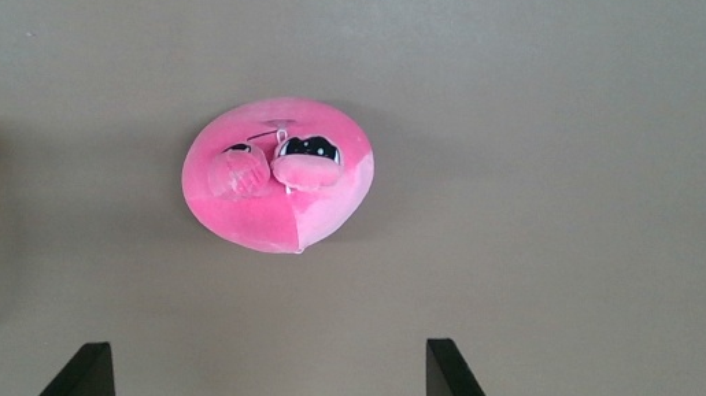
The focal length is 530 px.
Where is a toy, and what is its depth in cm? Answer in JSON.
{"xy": [277, 174], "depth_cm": 42.2}
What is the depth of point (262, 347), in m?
0.634
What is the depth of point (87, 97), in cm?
58.7
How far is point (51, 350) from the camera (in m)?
0.640
